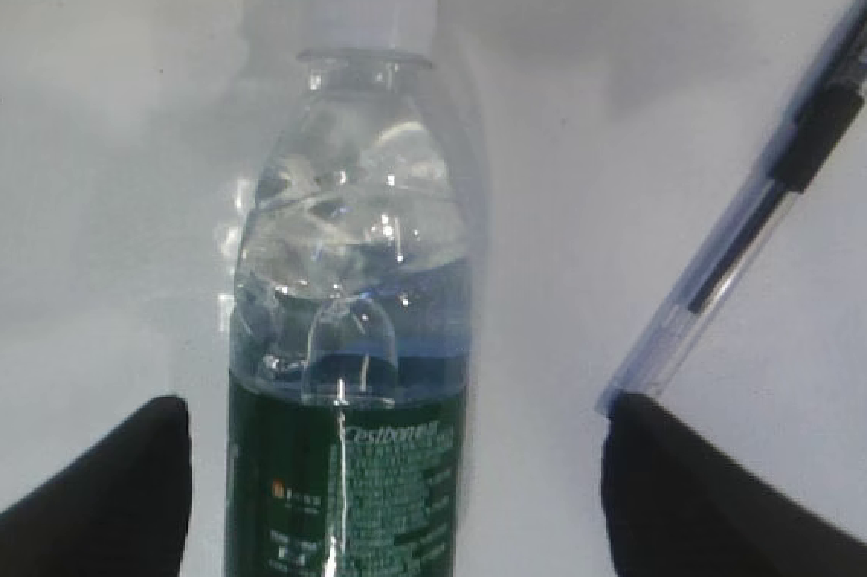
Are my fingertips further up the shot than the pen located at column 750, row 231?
No.
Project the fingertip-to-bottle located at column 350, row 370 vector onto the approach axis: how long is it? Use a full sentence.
The fingertips would draw even with the bottle located at column 350, row 370 after a forward move of 0.04 meters.
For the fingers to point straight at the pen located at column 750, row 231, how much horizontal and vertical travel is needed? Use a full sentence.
In the wrist camera view, aligning the jaws with the pen located at column 750, row 231 takes a move of 0.10 meters right and 0.00 meters up.
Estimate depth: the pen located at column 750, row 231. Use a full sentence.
The camera sees the pen located at column 750, row 231 at a depth of 0.21 meters.
